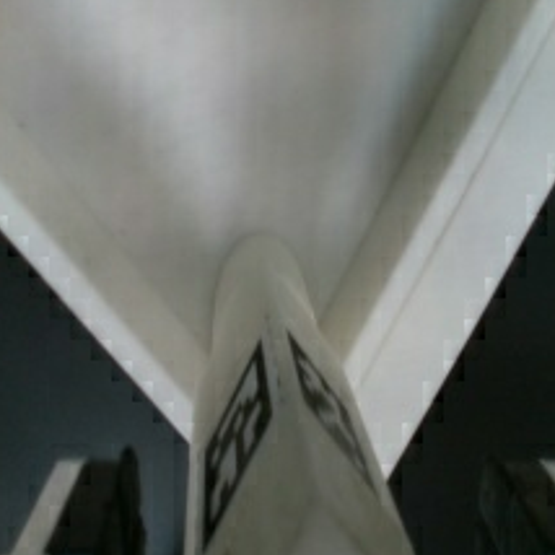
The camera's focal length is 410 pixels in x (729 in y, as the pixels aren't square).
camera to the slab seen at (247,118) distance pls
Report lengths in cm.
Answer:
13.4 centimeters
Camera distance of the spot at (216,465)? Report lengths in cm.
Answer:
8.3 centimeters
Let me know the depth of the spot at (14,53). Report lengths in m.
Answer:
0.123 meters
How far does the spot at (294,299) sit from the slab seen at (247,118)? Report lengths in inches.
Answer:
1.6 inches
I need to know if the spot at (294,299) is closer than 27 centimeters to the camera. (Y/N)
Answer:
Y
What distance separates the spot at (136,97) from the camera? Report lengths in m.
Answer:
0.129 meters
